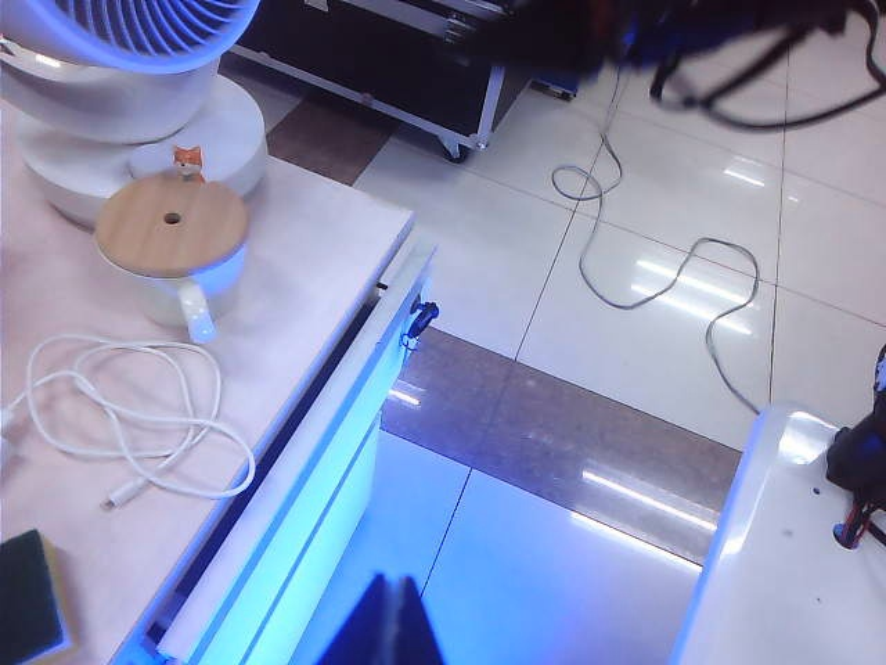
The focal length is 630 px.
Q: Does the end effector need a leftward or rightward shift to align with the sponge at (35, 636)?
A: Left!
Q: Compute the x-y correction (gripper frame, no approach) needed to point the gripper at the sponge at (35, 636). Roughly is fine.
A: Left: 0.22 meters and down: 0.22 meters.
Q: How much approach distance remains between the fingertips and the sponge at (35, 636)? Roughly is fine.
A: 0.15 meters.
